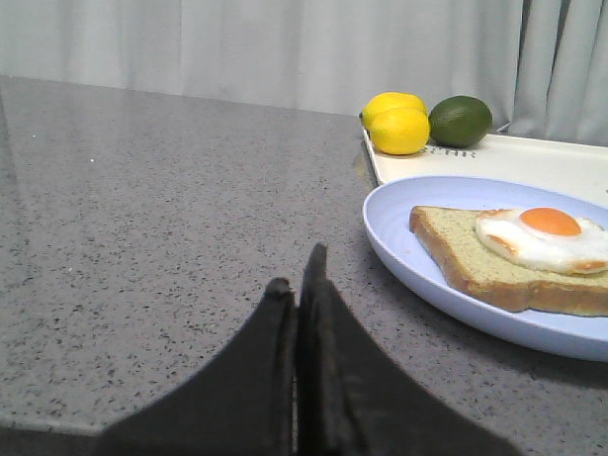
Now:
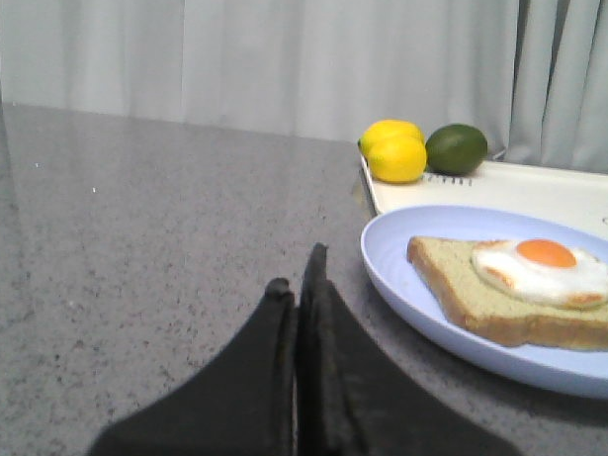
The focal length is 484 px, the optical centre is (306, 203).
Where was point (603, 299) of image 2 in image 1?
[607, 266]
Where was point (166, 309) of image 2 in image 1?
[166, 275]
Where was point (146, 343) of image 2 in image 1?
[146, 308]
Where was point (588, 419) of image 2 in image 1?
[591, 382]
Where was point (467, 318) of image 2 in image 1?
[469, 284]
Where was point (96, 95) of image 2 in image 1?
[94, 67]
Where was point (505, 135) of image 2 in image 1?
[510, 108]
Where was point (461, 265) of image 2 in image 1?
[464, 233]
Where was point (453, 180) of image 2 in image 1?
[456, 152]
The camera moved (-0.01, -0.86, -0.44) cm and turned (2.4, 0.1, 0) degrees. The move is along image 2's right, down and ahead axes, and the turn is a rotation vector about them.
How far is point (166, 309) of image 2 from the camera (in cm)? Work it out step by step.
Same point in image 1: (166, 275)
Lens distortion: small
Corrected for the turn = (166, 275) rotated by (-2.4, -0.1, 0) degrees = (164, 296)
Shift in y = 296 - 309 = -13 px
Pixels from centre = 296 - 203 = 93 px
Depth = (focal length × move down - pixels from centre × move ahead) / shift = (484 × (-0.86) - 93 × (-0.44)) / (-13) = (-416.24 - (-40.92)) / (-13) = -375.32 / (-13) = 28.9 cm
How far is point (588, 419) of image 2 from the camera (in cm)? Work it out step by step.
Same point in image 1: (591, 382)
Lens distortion: small
Corrected for the turn = (591, 382) rotated by (-2.4, -0.1, 0) degrees = (595, 405)
Shift in y = 405 - 419 = -14 px
Pixels from centre = 405 - 203 = 202 px
Depth = (focal length × move down - pixels from centre × move ahead) / shift = (484 × (-0.86) - 202 × (-0.44)) / (-14) = (-416.24 - (-88.88)) / (-14) = -327.36 / (-14) = 23.4 cm
